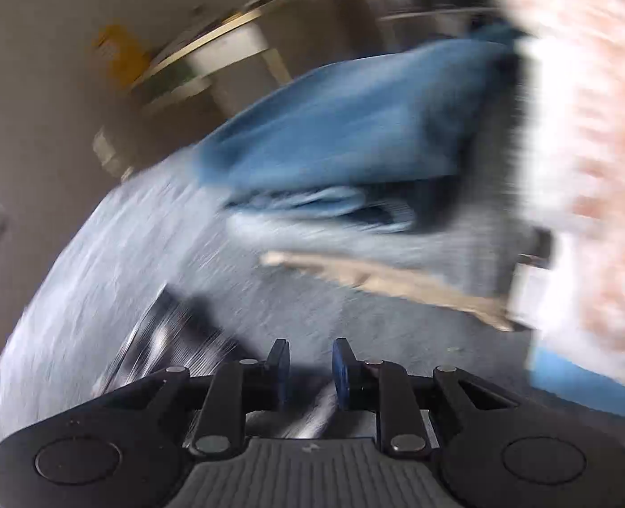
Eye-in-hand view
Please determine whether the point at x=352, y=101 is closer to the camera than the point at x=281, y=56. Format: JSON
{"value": true}
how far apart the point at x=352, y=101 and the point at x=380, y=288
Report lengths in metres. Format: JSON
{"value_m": 0.113}
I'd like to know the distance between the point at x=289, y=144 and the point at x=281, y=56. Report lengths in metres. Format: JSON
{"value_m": 0.790}
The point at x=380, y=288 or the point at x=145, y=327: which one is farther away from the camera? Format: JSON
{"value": "point at x=145, y=327"}
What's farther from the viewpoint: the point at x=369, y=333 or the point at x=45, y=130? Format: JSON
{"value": "point at x=45, y=130"}
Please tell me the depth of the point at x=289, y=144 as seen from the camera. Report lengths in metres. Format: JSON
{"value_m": 0.158}
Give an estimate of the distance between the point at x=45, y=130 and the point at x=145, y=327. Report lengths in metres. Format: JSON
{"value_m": 1.173}
